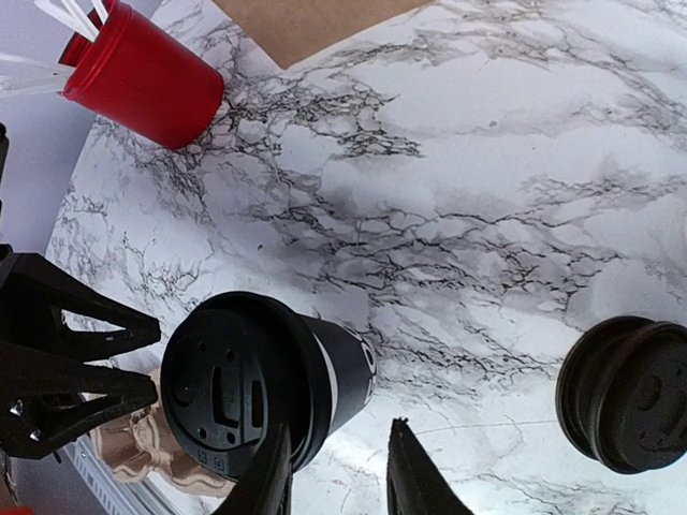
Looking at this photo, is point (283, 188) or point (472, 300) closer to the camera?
point (472, 300)

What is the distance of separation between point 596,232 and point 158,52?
0.373m

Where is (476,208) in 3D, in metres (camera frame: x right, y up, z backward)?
(0.092, 0.030, -0.228)

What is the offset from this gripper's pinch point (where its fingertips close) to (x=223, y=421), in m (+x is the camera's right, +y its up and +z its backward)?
(-0.046, -0.016, -0.042)

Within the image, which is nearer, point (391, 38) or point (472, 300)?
point (472, 300)

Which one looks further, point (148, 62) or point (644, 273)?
point (148, 62)

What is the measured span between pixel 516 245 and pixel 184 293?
0.920 ft

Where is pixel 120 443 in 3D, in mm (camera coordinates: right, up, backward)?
(-223, -197, -308)

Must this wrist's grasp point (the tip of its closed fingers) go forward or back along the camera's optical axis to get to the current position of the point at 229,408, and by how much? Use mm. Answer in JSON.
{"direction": "forward", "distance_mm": 41}

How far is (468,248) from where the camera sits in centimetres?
22.5

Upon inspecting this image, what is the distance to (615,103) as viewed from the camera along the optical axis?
0.194 meters

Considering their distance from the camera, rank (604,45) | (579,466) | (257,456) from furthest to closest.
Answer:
(604,45), (579,466), (257,456)

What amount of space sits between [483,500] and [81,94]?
433 mm

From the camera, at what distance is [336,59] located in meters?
0.301

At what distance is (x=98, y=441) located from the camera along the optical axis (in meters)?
0.295

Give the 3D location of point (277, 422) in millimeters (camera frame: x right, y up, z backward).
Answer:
(-21, -60, -123)

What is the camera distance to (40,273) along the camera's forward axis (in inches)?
5.40

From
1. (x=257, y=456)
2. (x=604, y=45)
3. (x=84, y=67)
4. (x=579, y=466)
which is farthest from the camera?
(x=84, y=67)

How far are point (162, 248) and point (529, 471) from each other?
369 millimetres

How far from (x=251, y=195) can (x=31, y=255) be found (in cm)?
19.3

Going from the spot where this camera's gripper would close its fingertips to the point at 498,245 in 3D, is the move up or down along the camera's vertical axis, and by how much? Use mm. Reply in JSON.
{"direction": "up", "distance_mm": 58}

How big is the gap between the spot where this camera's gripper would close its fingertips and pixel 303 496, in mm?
196

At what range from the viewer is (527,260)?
20.8 centimetres

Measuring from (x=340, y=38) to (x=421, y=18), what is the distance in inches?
2.98

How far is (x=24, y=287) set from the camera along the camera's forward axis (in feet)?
0.431

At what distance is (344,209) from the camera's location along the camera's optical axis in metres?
0.269

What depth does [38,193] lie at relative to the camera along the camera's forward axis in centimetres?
48.2
